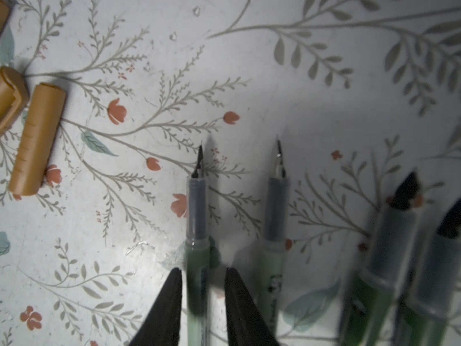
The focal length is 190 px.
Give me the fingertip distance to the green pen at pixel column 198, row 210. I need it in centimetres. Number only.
3.3
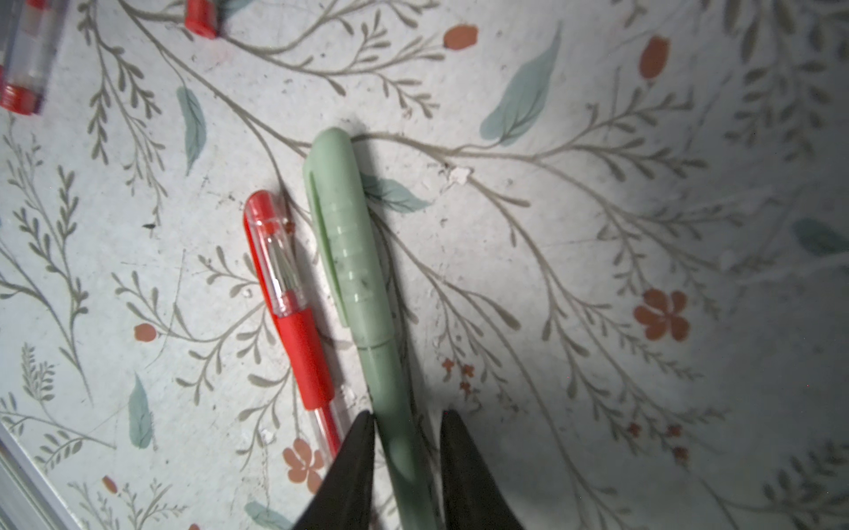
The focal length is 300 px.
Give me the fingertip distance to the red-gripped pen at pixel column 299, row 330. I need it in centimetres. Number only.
4.7
